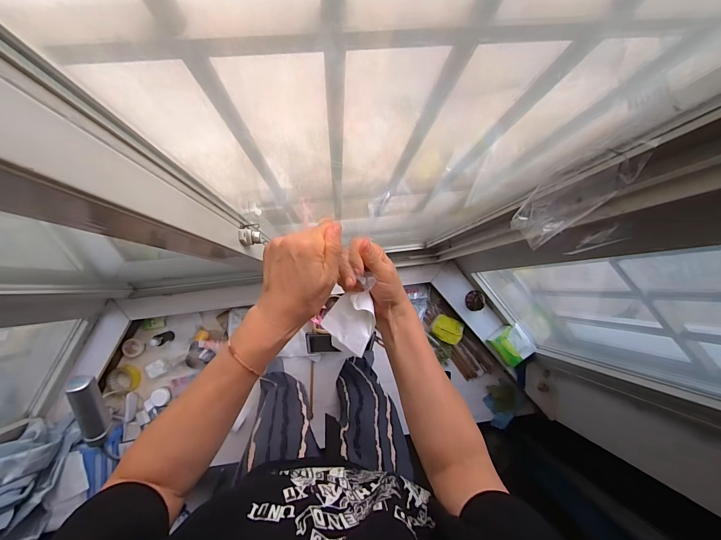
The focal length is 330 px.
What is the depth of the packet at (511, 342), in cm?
127.7
